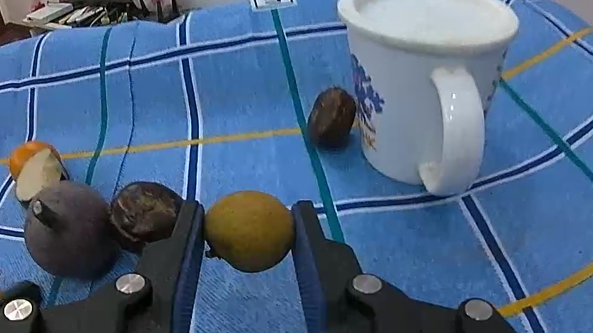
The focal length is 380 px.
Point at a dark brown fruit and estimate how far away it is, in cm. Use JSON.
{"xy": [333, 111], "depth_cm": 22.6}
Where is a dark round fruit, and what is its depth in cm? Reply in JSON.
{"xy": [146, 208], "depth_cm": 17.9}
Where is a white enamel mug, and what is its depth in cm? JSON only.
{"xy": [428, 45], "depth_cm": 14.6}
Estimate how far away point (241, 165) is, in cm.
24.1
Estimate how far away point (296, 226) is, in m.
0.111
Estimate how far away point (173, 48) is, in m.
0.301
